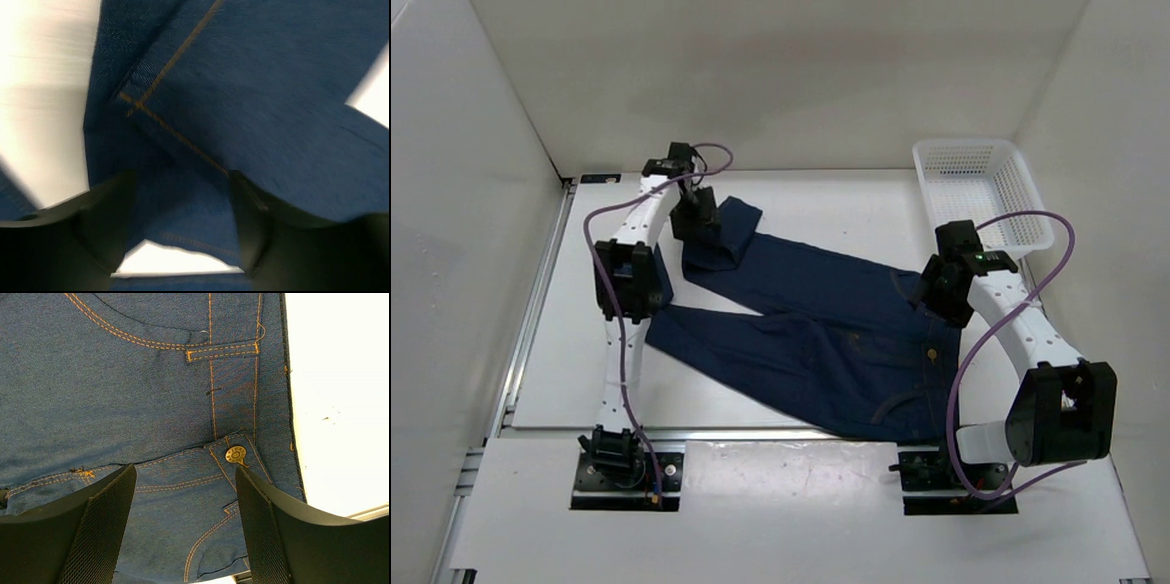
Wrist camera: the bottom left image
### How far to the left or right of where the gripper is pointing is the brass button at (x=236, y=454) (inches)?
Right: 1.8 in

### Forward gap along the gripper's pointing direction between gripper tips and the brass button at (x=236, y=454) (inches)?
Roughly 2.2 in

